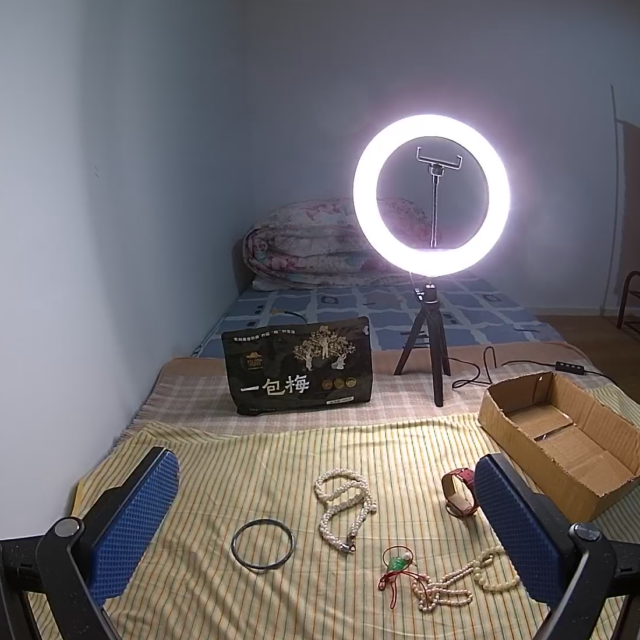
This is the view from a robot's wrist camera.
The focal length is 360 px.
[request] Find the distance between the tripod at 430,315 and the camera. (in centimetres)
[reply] 59.3
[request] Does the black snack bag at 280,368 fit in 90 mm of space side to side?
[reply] No
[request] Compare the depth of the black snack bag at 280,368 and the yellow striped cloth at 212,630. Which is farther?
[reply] black snack bag
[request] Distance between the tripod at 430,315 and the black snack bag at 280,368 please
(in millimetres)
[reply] 266
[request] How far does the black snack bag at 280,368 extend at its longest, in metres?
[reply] 0.237
